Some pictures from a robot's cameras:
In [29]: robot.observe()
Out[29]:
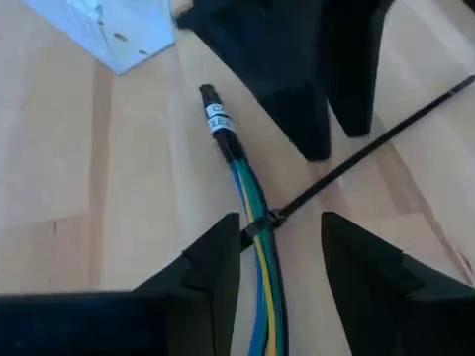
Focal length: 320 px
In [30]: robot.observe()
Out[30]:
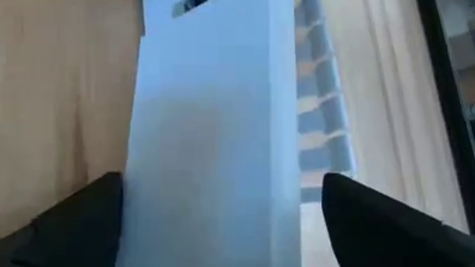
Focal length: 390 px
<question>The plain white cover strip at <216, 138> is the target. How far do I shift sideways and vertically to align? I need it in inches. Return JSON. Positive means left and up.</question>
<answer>{"left_in": 0.2, "up_in": 0.7}</answer>
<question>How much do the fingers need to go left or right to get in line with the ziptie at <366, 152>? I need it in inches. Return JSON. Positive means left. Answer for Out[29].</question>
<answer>{"left_in": -2.2}</answer>
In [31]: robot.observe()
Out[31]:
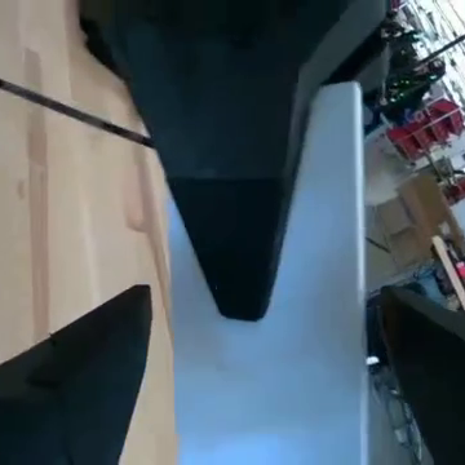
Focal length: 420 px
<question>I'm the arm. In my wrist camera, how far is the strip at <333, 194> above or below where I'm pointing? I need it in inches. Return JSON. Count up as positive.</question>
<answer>{"up_in": 1.2}</answer>
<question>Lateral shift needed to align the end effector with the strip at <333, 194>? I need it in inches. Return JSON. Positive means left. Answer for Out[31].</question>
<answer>{"left_in": -0.5}</answer>
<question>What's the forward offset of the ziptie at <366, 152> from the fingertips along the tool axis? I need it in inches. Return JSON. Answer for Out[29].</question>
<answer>{"answer_in": 3.4}</answer>
